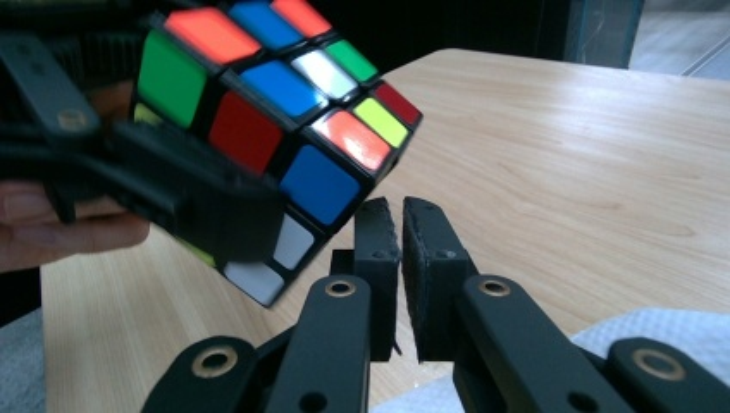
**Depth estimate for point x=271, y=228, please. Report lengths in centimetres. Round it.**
Approx. 7 cm.

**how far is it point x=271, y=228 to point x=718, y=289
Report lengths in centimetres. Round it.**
Approx. 24 cm.

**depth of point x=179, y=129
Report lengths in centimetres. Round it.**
Approx. 8 cm.

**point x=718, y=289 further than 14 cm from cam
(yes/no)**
Yes.

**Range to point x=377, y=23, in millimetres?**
Approx. 1273 mm.

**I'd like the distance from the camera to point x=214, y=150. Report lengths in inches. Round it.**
Approx. 3 in.

